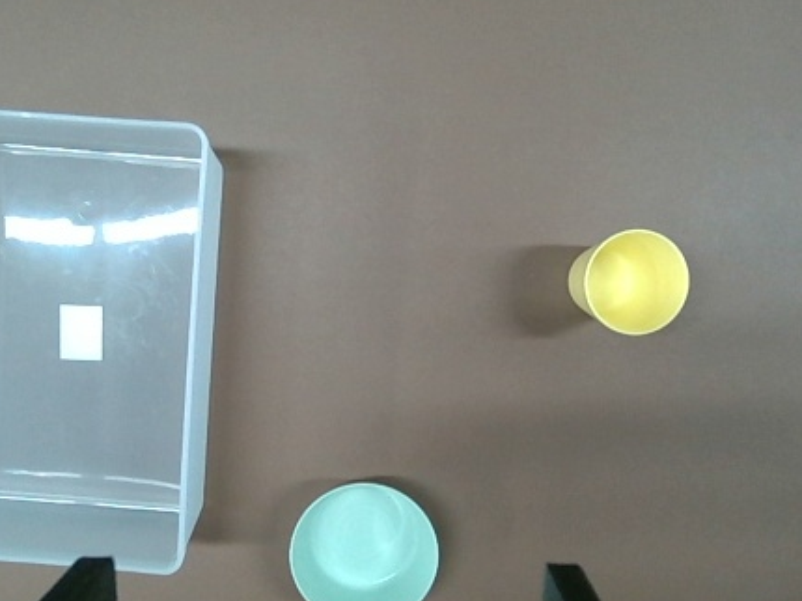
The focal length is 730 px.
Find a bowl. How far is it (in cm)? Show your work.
Pixel: (364, 555)
Edges: (290, 555), (439, 555)
Size in the image = 439 - 290 = 149 px
Physical size ~ 12.4 cm
Depth = focal length * physical size / size in the image = 730 * 12.4 / 149 = 60.8 cm
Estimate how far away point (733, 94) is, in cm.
59.6
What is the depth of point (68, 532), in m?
0.567
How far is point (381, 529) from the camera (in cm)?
62.2
